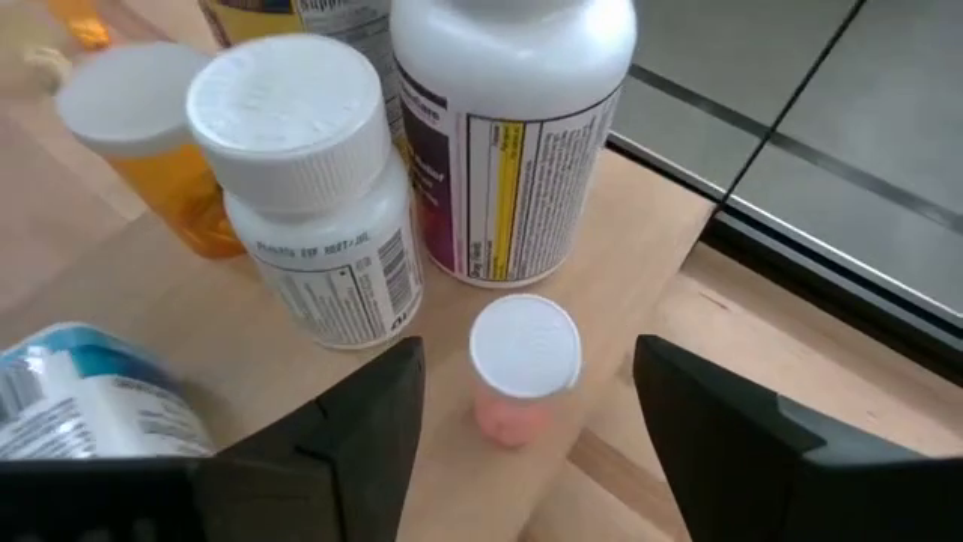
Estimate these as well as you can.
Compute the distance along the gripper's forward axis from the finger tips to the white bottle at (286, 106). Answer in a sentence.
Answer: The white bottle at (286, 106) lies ahead of the gripper tips, along the gripper axis, by 1.8 cm.
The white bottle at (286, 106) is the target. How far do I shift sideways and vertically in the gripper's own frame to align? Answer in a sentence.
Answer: The sideways and vertical offset from the gripper's axis to the white bottle at (286, 106) is 5.6 cm to the left and 5.2 cm up.
